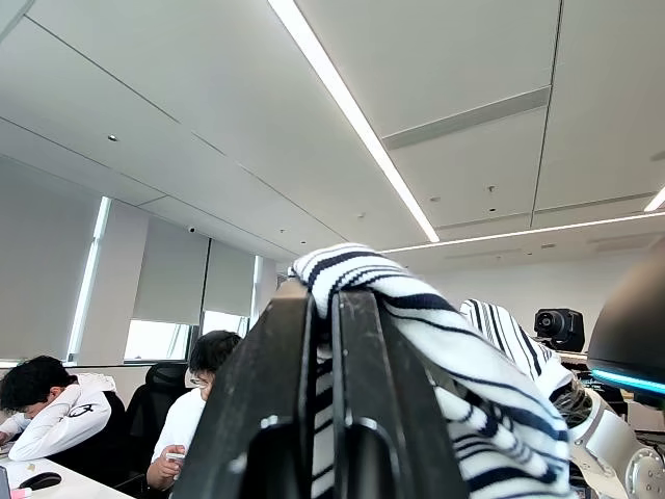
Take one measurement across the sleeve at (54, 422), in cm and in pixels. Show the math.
True span ≈ 17.8 cm
Endpoints: (43, 410), (74, 445)
Apparent span = √((74 − 43)² + (445 − 410)²) = 47 px
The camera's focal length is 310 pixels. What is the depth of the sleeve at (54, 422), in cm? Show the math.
Depth = focal length × true span / apparent span = 310 × 17.8 / 47 = 117.4 cm
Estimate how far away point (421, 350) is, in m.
0.085
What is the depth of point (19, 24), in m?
1.383
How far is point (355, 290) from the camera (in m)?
0.083
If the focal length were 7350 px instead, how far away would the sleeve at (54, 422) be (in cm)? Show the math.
Depth = focal length × true span / apparent span = 7350 × 17.8 / 47 = 2783.6 cm
